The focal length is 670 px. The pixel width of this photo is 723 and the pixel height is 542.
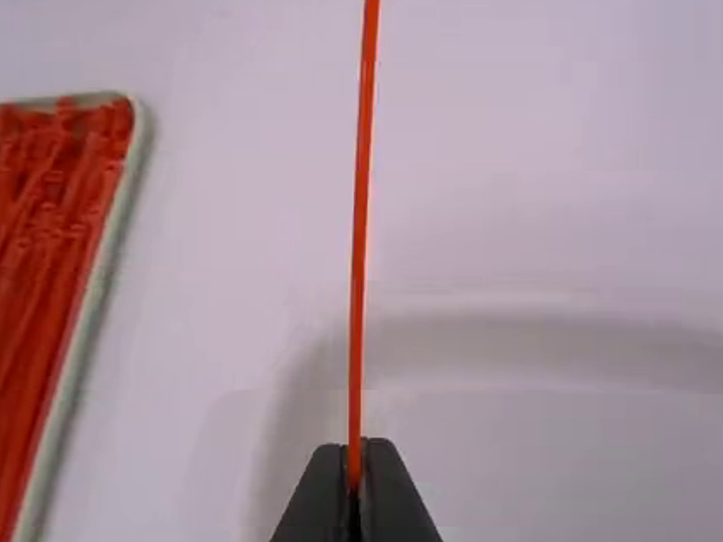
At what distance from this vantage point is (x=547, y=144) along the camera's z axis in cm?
29.8

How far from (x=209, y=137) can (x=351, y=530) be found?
31.8cm

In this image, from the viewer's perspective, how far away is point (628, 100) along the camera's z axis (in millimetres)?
293

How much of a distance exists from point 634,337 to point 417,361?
0.271 feet

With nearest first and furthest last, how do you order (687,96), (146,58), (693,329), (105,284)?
(693,329)
(687,96)
(105,284)
(146,58)

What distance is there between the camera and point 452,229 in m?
0.298

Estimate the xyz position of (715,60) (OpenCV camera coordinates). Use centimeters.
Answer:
(15.4, -9.1, 28.6)

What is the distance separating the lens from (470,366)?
0.270 m

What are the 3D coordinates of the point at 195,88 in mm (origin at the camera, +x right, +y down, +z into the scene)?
(-97, -107, 385)

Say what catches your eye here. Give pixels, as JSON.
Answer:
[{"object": "cable tie", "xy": [363, 158]}]

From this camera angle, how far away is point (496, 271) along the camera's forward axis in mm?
284

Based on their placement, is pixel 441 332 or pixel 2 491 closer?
pixel 441 332

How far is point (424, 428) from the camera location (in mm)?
269

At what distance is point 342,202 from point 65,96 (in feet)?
0.660

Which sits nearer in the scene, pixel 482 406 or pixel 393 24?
pixel 482 406

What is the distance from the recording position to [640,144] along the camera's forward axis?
0.930 feet

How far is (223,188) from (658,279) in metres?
0.213

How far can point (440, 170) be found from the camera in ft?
1.020
